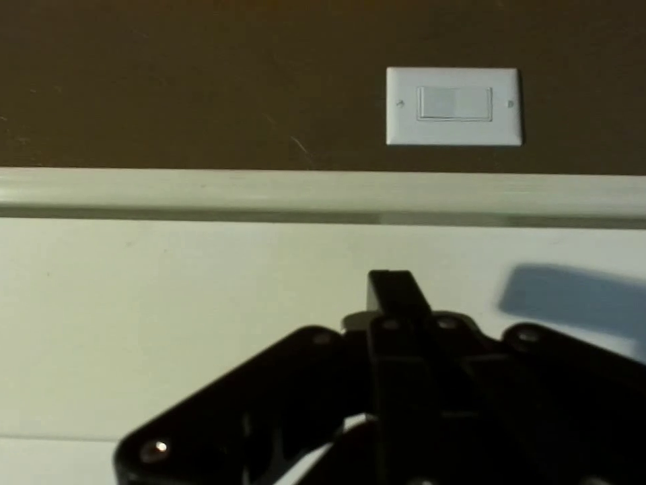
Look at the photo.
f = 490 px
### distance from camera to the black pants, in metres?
No black pants in this image

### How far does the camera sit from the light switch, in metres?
0.463

